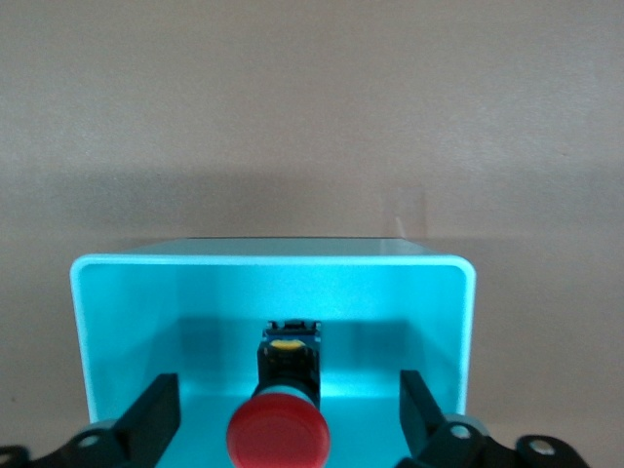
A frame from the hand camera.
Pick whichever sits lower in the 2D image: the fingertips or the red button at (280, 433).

the red button at (280, 433)

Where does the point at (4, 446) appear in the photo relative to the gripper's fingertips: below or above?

below

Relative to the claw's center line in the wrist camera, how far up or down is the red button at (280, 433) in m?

0.010 m down

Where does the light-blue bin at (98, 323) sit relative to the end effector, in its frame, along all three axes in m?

0.075 m to the left, 0.030 m up, 0.013 m back

